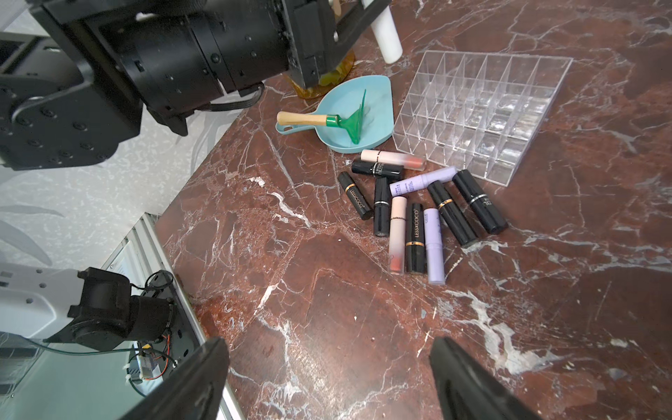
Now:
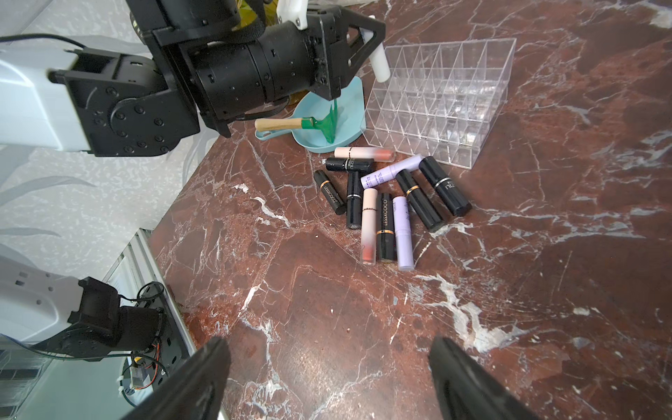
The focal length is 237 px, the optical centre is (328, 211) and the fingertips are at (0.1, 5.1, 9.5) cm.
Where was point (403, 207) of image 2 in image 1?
[435, 220]
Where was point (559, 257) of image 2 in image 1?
[597, 286]
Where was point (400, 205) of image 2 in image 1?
[432, 217]
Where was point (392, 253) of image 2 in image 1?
[422, 266]
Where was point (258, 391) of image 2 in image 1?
[276, 392]
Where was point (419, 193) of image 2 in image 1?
[453, 207]
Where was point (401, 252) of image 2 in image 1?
[432, 266]
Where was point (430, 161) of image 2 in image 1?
[465, 175]
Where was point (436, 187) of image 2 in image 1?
[471, 202]
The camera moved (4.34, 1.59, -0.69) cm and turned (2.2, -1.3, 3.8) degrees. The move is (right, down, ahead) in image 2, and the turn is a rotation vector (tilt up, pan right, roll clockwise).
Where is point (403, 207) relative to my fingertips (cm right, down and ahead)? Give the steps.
Match in image 1: (435, 220)
Lens distortion: small
With the camera's turn undone = (435, 220) rotated by (-2.2, 1.3, -3.8) degrees = (442, 222)
Shift in x = 442 - 403 = 39 px
Pixels from centre = 442 - 328 = 114 px
Depth = (focal length × move right - pixels from centre × move ahead) / shift = (237 × 4.34 - 114 × (-0.69)) / 39 = (1028.58 - (-78.66)) / 39 = 1107.24 / 39 = 28.4 cm
Right of the camera = (x - centre x) × depth / focal length = (403 - 328) × 28.4 / 237 = 9.0 cm
Down from the camera = (y - centre y) × depth / focal length = (207 - 211) × 28.4 / 237 = -0.5 cm
From the fingertips = (right, down, depth) - fingertips = (9.0, -0.5, 28.4) - (0.1, 5.1, 9.5) = (8.9, -5.6, 18.9) cm
Is that point where the fingertips would close? no
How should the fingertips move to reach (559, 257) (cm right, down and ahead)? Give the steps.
Match in image 1: (597, 286)
Lens distortion: small
With the camera's turn undone = (597, 286) rotated by (-2.2, 1.3, -3.8) degrees = (618, 279)
Shift in x = 618 - 559 = 59 px
Pixels from centre = 618 - 328 = 290 px
Depth = (focal length × move right - pixels from centre × move ahead) / shift = (237 × 4.34 - 290 × (-0.69)) / 59 = (1028.58 - (-200.1)) / 59 = 1228.68 / 59 = 20.8 cm
Right of the camera ≈ 20.4 cm
Down from the camera ≈ 3.7 cm
From the fingertips = (right, down, depth) - fingertips = (20.4, 3.7, 20.8) - (0.1, 5.1, 9.5) = (20.3, -1.4, 11.3) cm
Is that point where the fingertips would close? no
